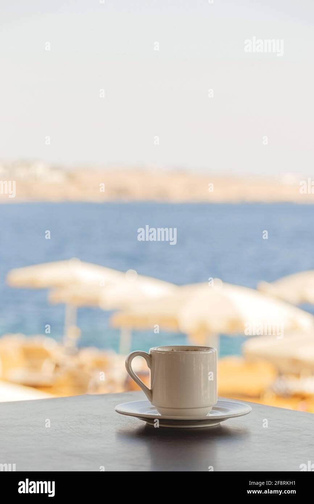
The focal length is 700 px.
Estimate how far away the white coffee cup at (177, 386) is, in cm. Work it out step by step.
Endpoints: (125, 367), (217, 367)
Real size ≈ 12.0 cm
Size in the image = 217 - 125 = 92 px
Depth = focal length × real size / size in the image = 700 × 12.0 / 92 = 91.3 cm
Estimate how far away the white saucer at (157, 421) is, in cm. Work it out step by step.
Endpoints: (116, 412), (251, 410)
Real size ≈ 18.1 cm
Size in the image = √((251 - 116)² + (412 - 410)²) = 135 px
Depth = focal length × real size / size in the image = 700 × 18.1 / 135 = 93.9 cm
